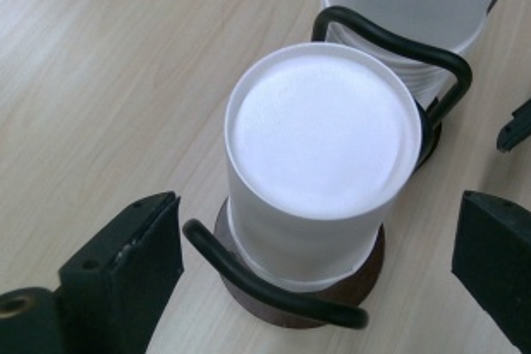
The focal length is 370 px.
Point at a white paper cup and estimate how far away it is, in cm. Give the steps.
Position in the image: (323, 126)
Edge pixels: (229, 167), (413, 167)
Apparent size = 413 - 229 = 184 px
Real size ≈ 5.4 cm
Distance = focal length · real size / apparent size = 370 · 5.4 / 184 = 10.9 cm
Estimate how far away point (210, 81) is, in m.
0.282
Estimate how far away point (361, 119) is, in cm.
11.3
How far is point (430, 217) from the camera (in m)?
0.250
